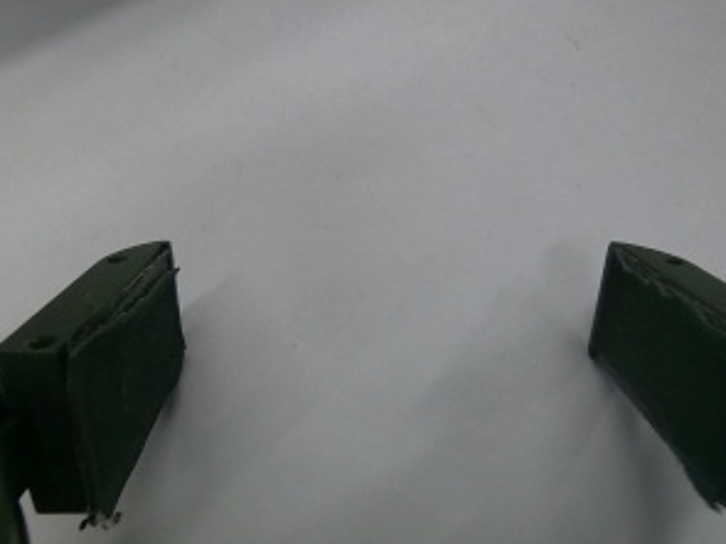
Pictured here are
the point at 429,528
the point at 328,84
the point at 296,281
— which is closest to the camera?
the point at 429,528

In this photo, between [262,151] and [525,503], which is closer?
[525,503]

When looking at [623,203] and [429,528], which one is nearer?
[429,528]

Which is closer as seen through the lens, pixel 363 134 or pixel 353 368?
pixel 353 368

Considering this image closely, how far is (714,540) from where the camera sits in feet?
0.30

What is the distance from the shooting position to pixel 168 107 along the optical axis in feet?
0.43

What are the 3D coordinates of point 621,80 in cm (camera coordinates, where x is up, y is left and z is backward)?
(5.0, -6.7, -13.9)

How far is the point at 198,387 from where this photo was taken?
100mm

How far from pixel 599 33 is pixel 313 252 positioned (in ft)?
0.34

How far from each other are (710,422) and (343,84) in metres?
0.11

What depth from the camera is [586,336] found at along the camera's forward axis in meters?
0.11

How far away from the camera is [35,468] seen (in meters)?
0.06

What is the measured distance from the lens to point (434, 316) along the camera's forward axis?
4.24 inches

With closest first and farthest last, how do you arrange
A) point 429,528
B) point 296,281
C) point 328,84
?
point 429,528, point 296,281, point 328,84

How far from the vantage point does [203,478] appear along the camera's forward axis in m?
0.09

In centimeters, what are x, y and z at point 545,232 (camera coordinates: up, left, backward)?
(0.9, -4.0, -11.7)

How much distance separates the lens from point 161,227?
11.5cm

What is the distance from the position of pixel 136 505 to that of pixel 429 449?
52 mm

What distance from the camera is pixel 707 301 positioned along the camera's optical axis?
7.0 centimetres

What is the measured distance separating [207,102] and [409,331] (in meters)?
0.08

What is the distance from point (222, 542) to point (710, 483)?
2.88 inches

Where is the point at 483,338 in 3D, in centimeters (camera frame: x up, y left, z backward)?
(-1.3, -2.4, -10.6)

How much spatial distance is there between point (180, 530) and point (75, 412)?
0.04m
